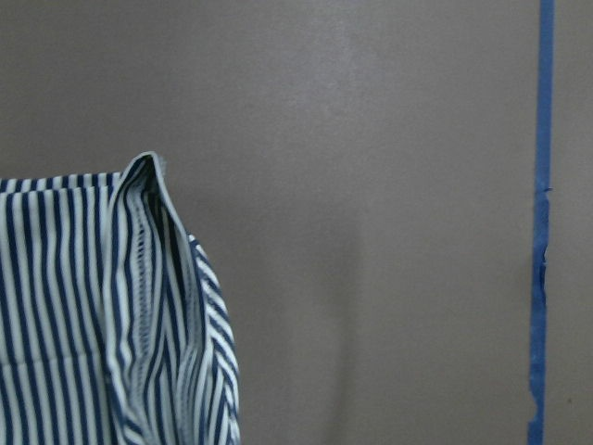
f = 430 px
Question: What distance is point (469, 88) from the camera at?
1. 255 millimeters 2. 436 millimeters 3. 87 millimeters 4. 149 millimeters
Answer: 1.

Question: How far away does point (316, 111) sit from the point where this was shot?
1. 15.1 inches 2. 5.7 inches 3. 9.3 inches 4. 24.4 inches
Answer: 3.

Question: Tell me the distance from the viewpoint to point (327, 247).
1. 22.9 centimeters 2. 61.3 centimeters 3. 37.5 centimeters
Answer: 1.

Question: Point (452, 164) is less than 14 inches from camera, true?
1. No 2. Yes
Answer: 2.

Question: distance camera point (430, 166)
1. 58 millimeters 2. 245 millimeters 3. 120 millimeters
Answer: 2.

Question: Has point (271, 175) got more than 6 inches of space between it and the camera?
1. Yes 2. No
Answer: 1.

